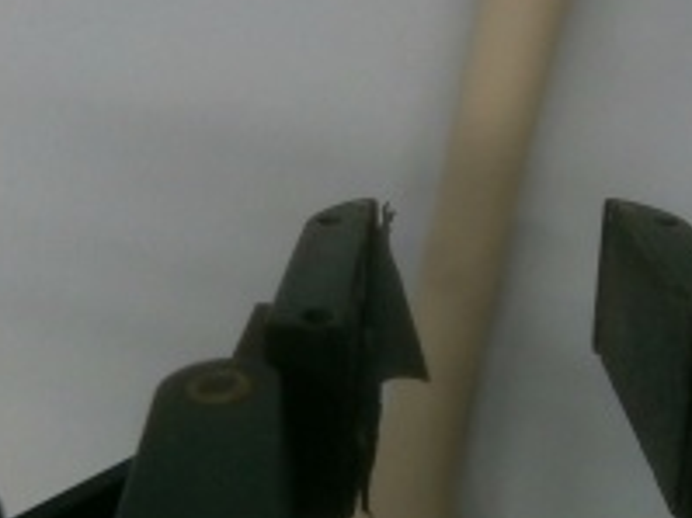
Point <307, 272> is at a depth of 85 millimetres.
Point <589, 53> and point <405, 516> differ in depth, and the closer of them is point <589, 53>.
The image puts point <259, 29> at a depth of 146 millimetres.
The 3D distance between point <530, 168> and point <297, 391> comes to 83 millimetres.
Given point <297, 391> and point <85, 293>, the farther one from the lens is point <85, 293>.
